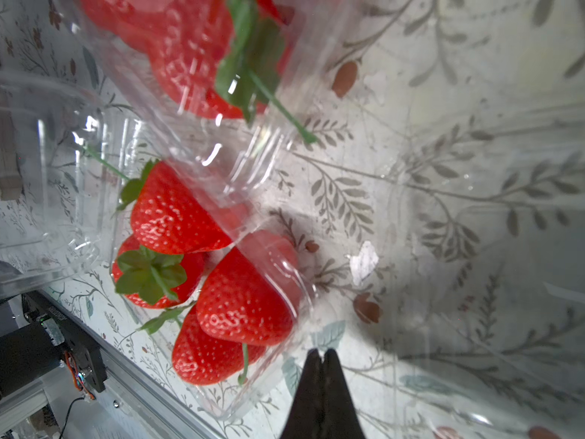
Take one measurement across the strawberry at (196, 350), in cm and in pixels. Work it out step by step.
Actual size ~ 3.0 cm
Edges: (178, 335), (229, 376)
Apparent size = sqrt((229 - 178)**2 + (376 - 335)**2) = 65 px
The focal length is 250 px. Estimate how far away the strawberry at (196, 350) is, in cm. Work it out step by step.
Depth = focal length * actual size / apparent size = 250 * 3.0 / 65 = 11.5 cm
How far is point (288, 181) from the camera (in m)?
0.106
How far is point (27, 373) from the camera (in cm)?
29.7
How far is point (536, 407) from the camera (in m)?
0.082
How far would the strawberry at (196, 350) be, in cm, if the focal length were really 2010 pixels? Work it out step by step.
Depth = focal length * actual size / apparent size = 2010 * 3.0 / 65 = 92.8 cm
